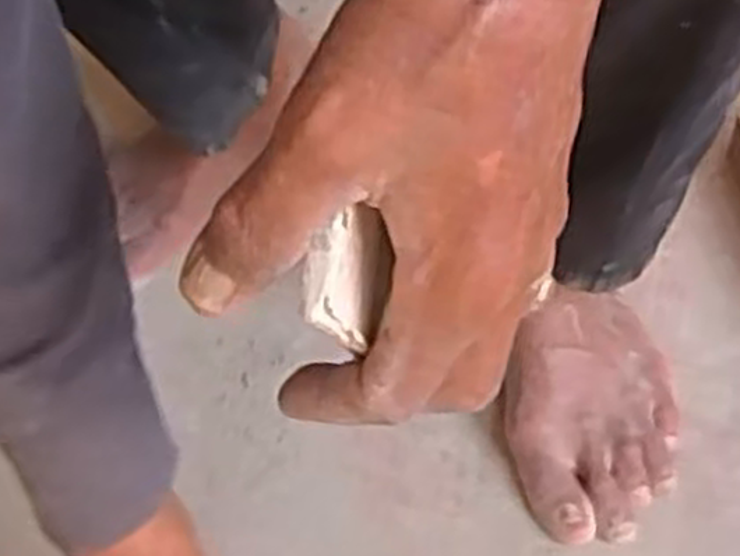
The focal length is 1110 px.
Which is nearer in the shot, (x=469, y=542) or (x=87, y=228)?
(x=87, y=228)

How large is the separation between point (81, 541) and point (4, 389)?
0.203 ft

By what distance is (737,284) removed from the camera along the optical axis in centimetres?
67.8

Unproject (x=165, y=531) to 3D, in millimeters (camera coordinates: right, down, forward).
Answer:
(-69, 86, 381)

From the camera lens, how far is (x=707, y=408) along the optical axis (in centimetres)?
63.5

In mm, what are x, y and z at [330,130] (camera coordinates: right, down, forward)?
(-9, -32, 240)

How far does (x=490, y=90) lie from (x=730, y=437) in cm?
43.7

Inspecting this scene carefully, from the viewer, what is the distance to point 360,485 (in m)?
0.62

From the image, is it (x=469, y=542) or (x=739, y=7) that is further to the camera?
(x=469, y=542)

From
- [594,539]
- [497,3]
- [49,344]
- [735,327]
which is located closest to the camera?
[497,3]

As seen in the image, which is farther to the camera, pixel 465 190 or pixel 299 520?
pixel 299 520

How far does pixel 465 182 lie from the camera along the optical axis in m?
0.25

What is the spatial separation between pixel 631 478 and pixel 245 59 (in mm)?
333

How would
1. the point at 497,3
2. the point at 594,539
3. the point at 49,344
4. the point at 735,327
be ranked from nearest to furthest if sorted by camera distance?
the point at 497,3 → the point at 49,344 → the point at 594,539 → the point at 735,327

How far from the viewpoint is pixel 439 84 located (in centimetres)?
23.9

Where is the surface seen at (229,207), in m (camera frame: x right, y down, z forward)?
(-0.033, -0.017, 0.260)

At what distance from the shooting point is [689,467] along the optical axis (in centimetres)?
61.3

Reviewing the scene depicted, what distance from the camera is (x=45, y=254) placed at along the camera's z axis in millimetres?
334

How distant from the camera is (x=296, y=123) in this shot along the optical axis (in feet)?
0.80

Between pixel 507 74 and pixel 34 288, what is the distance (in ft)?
0.55

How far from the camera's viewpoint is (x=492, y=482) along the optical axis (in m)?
0.62

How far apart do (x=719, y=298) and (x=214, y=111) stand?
0.33m

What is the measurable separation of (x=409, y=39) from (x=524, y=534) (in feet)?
1.36
